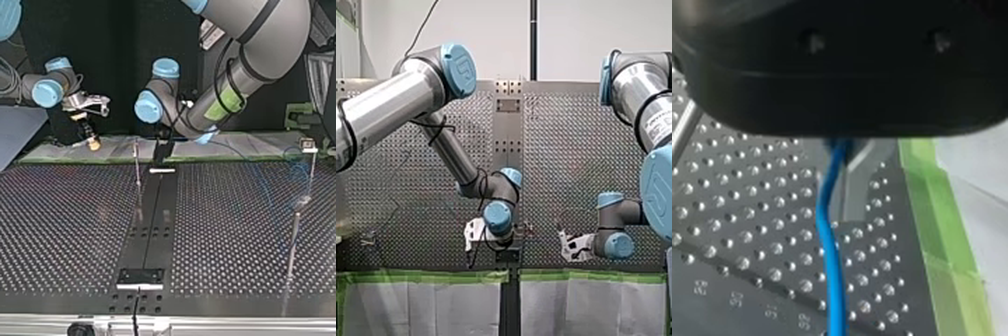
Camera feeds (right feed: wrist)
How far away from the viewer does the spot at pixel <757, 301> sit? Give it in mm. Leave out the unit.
295

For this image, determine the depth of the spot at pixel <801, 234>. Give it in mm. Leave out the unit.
355

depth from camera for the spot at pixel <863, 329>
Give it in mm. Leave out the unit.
323

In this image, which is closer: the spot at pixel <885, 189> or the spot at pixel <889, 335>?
spot at pixel <889, 335>

